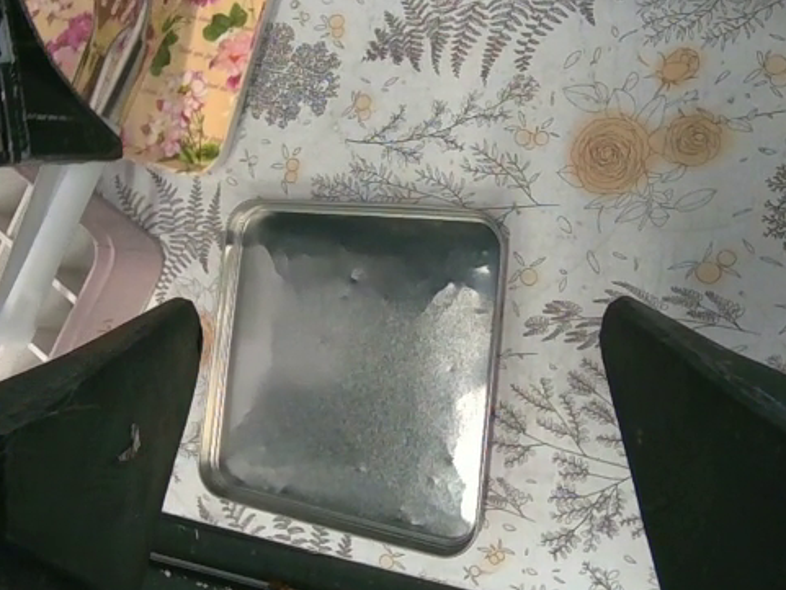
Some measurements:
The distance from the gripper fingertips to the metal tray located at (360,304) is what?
about 27.4 cm

